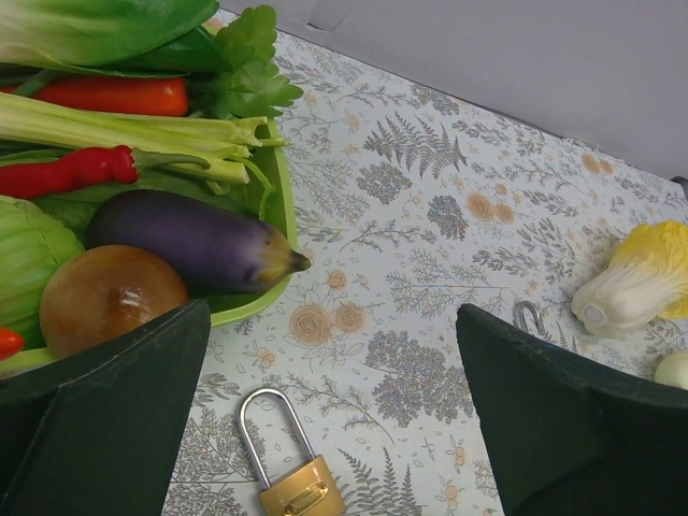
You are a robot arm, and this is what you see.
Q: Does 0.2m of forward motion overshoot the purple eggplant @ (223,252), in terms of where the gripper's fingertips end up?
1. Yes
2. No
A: 1.
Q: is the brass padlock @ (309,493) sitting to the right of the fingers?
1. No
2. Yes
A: 1.
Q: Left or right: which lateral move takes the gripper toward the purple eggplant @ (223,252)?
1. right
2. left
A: 2.
